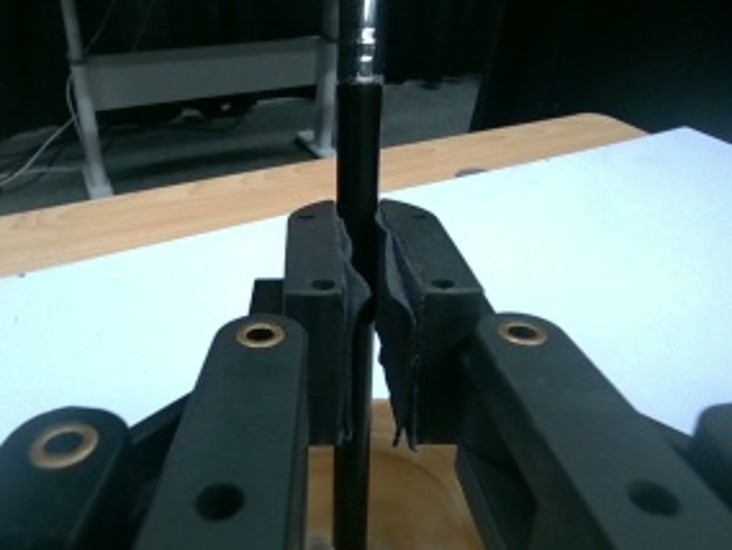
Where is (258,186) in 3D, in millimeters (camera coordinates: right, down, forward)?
(-84, -69, 427)

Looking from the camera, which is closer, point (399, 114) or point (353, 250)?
point (353, 250)

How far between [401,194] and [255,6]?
1661mm

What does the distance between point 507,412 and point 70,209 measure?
0.38 metres

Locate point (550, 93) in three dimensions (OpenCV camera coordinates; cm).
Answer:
(42.0, -41.5, 131.1)

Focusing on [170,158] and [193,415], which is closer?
[193,415]

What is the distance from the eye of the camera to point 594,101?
1.21 metres

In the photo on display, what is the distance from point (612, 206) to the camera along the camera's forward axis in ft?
1.39

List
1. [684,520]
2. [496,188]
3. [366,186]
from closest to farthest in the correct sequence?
1. [684,520]
2. [366,186]
3. [496,188]

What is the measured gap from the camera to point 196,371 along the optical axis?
0.24m

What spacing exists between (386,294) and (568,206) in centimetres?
35.3

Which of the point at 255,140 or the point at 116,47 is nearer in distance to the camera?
the point at 116,47

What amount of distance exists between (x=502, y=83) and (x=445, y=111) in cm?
110.9

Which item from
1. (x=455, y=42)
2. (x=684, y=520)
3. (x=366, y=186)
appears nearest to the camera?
(x=684, y=520)

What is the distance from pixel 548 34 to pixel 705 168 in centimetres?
91.8

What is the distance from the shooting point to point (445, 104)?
254.4 cm

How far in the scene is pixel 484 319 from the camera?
8.2cm

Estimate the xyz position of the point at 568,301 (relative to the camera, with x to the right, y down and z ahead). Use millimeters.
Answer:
(112, 15, 322)

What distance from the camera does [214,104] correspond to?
208.5 cm

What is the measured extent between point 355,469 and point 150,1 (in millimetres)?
1850

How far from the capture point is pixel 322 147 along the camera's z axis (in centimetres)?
191.7

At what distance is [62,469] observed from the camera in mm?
54

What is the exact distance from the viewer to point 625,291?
338 mm
